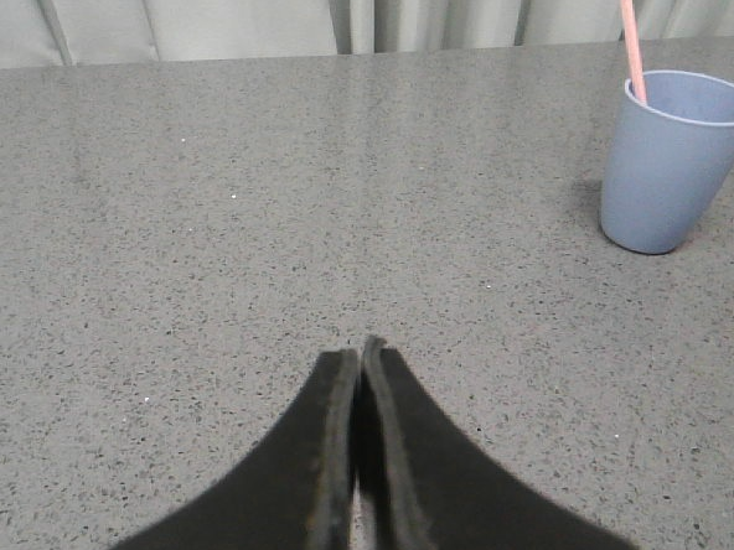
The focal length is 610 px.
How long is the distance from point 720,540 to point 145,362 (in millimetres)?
289

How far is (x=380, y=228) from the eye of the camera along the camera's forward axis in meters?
0.435

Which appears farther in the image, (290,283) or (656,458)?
(290,283)

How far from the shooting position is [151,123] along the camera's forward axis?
54.4 cm

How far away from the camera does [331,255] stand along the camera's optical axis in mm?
410

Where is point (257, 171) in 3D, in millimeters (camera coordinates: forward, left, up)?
(487, 89, 84)

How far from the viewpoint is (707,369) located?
345 millimetres

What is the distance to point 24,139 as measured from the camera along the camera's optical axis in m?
0.516

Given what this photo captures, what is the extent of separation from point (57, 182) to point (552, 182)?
387mm

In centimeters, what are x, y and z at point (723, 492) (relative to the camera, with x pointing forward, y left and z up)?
(28.9, -16.4, -10.0)

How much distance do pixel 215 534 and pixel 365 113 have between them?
0.542 meters

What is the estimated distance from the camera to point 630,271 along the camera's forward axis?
0.406 metres

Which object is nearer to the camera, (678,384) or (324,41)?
(678,384)

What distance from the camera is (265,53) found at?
668 mm

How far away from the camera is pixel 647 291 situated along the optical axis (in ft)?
1.285

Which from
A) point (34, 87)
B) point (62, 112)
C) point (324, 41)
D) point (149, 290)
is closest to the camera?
point (149, 290)

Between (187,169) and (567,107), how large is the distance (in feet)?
1.201

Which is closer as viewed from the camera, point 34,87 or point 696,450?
point 696,450

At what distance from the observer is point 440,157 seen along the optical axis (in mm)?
513

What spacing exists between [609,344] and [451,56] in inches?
17.40

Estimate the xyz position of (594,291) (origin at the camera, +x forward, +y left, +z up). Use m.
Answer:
(0.390, -0.144, -0.010)

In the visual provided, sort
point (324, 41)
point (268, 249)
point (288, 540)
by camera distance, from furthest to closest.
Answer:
point (324, 41), point (268, 249), point (288, 540)

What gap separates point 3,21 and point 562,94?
56.2 cm
